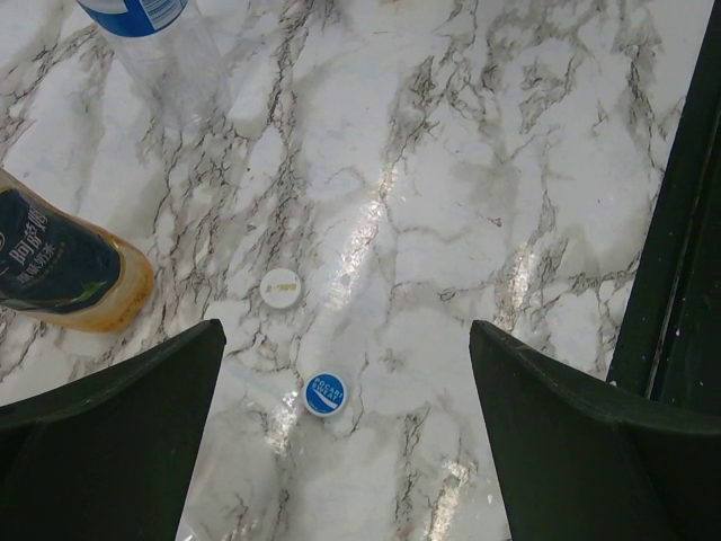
tool tip to the blue-labelled bottle at (71, 275), distance please
=> 0.168 m
Give the along-axis distance from the fingertip plane to the small blue cap at (323, 393).
=> 0.042 m
how far left or right do the fingers have to go to be in line with the white cap at (282, 287)
=> left 0.049 m
